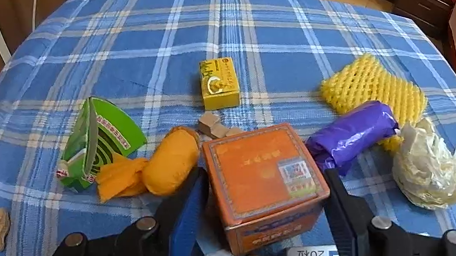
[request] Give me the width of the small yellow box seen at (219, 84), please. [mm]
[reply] 28
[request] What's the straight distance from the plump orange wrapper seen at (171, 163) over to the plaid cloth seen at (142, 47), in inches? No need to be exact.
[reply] 7
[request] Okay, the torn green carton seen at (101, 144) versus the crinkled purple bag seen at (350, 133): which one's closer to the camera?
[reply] torn green carton
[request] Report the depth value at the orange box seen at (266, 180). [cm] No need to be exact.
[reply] 10
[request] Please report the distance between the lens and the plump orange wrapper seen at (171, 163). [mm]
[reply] 113
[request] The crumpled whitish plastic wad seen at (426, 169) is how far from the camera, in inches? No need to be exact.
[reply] 5
